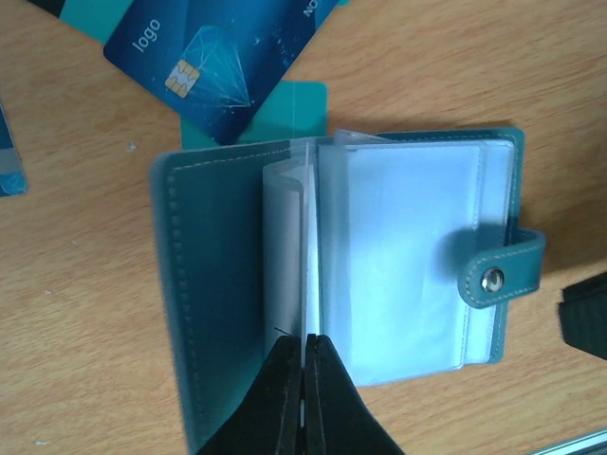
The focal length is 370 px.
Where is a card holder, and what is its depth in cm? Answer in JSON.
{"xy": [420, 253], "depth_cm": 13.7}
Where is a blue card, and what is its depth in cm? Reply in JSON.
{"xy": [211, 57], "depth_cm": 13.0}
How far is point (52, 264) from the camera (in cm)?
14.4
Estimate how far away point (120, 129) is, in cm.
13.4
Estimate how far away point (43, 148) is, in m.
0.13
